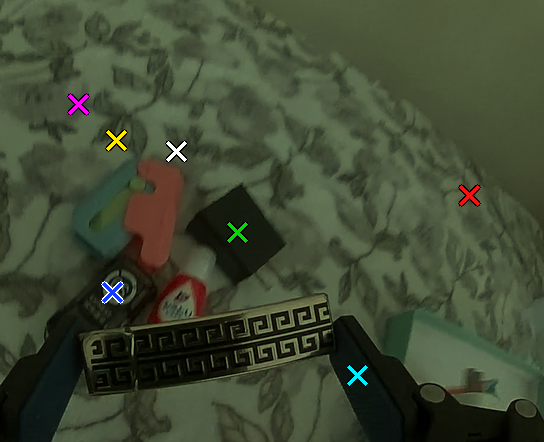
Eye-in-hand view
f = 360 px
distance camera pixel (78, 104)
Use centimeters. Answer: Roughly 22.8 centimeters
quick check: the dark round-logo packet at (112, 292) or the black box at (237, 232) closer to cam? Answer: The dark round-logo packet
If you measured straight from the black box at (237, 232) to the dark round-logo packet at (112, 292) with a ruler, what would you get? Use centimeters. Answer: Roughly 8.1 centimeters
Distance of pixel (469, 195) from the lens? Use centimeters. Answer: Roughly 41.4 centimeters
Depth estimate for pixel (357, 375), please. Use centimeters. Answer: Roughly 9.5 centimeters
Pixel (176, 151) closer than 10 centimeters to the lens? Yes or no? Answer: No
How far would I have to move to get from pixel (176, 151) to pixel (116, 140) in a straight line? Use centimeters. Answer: Roughly 4.4 centimeters
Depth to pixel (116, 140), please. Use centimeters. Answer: Roughly 23.3 centimeters
